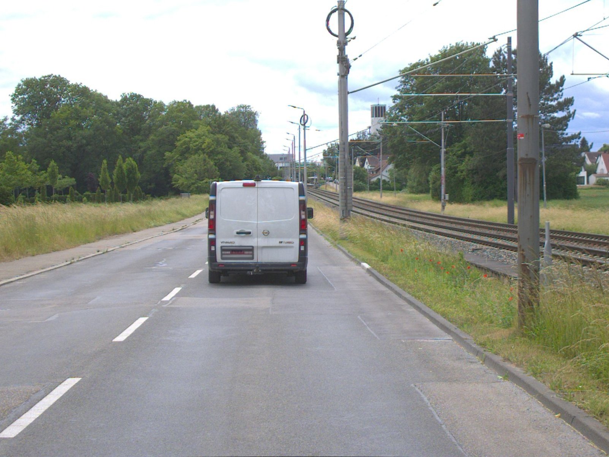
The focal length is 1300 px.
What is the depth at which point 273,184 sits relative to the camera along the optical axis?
23.1m

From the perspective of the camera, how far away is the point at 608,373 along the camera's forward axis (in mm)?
10398

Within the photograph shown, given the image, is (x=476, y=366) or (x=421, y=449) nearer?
(x=421, y=449)

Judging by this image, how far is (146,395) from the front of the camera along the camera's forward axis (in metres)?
10.6

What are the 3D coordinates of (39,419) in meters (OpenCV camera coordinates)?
(-1.89, 1.36, 9.32)

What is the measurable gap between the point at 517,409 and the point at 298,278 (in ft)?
46.5

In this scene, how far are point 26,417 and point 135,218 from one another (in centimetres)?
5622

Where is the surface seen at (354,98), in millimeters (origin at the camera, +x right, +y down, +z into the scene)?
(1776, -4633, 46741)

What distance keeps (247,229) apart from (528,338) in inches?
420

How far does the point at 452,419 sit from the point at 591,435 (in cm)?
122

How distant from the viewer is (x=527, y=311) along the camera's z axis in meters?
13.4

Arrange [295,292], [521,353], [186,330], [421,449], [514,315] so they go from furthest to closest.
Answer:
[295,292], [186,330], [514,315], [521,353], [421,449]

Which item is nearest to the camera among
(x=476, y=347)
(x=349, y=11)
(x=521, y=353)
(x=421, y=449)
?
(x=421, y=449)

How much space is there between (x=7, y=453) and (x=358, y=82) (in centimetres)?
3935

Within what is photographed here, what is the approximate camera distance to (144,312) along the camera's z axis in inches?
720

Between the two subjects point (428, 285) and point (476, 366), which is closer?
point (476, 366)

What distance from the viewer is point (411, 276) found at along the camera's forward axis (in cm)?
2565

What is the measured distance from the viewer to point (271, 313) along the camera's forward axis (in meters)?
18.1

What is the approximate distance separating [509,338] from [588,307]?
6.61 feet

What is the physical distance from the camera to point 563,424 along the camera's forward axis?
8.99 metres

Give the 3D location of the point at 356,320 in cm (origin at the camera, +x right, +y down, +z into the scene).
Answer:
(69, 120, 1729)

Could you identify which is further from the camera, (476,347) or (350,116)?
(350,116)

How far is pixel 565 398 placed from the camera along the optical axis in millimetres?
9712
